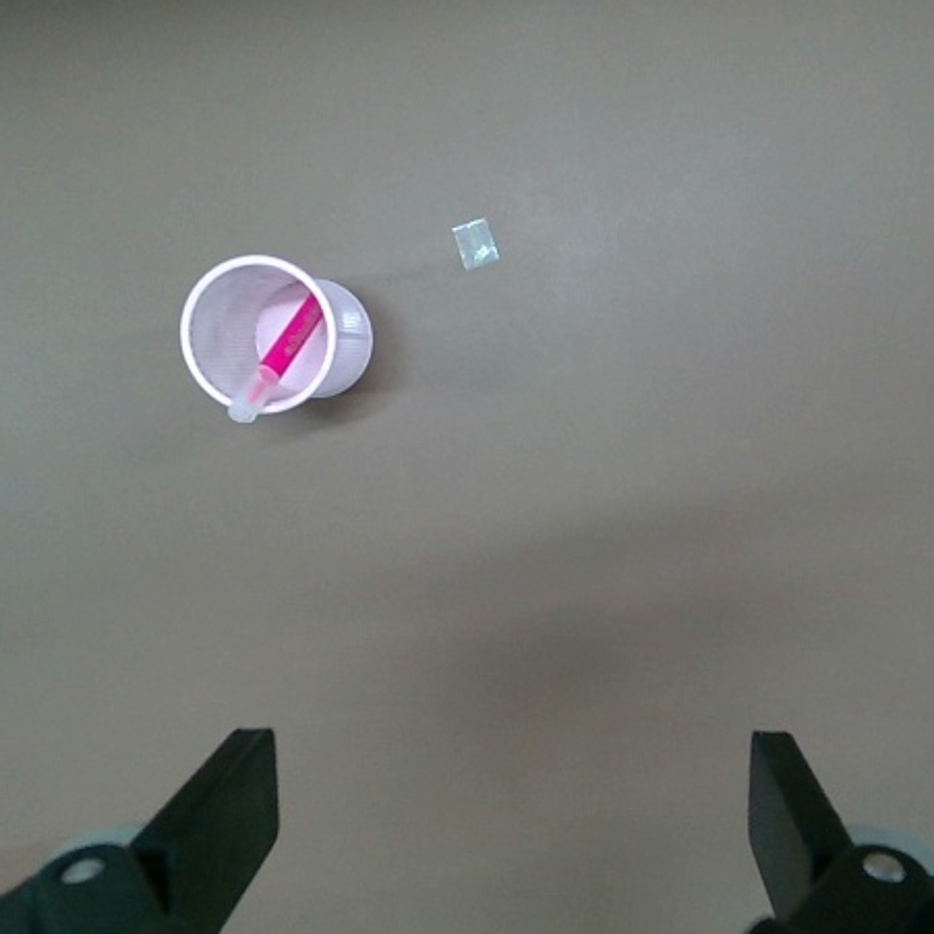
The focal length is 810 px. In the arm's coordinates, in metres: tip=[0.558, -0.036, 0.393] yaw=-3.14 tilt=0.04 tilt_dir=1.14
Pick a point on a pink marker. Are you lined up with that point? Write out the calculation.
Pink marker: pixel (274, 365)
Where the gripper would land: (563, 462)
Gap right in the picture ≈ -0.169 m
Gap up in the picture ≈ 0.073 m
Picture right, in the arm's axes = (cos(yaw), sin(yaw)) = (cos(-3.14), sin(-3.14)) = (-1.000, -0.002)
Picture up, in the arm's axes = (-sin(yaw), cos(yaw)) = (0.002, -1.000)
Move = gap right × picture right + gap up × picture up = -0.169 × (-1.000, -0.002) + 0.073 × (0.002, -1.000) = (0.169, -0.073) m
Goal = tip + move = (0.558, -0.036) + (0.169, -0.073) = (0.727, -0.109) m
Length of the move = √(0.169² + (-0.073)²) = 0.184 m
Lined up (within 0.02 m)? 0.184 ≥ 0.02, so no
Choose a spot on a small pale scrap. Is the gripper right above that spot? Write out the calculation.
Small pale scrap: pixel (475, 241)
Where the gripper would land: (563, 462)
Gap right in the picture ≈ -0.057 m
Gap up in the picture ≈ 0.152 m
Picture right, in the arm's axes = (cos(yaw), sin(yaw)) = (cos(-3.14), sin(-3.14)) = (-1.000, -0.002)
Picture up, in the arm's axes = (-sin(yaw), cos(yaw)) = (0.002, -1.000)
Move = gap right × picture right + gap up × picture up = -0.057 × (-1.000, -0.002) + 0.152 × (0.002, -1.000) = (0.057, -0.152) m
Goal = tip + move = (0.558, -0.036) + (0.057, -0.152) = (0.615, -0.188) m
Length of the move = √(0.057² + (-0.152)²) = 0.162 m
Lined up (within 0.02 m)? 0.162 ≥ 0.02, so no
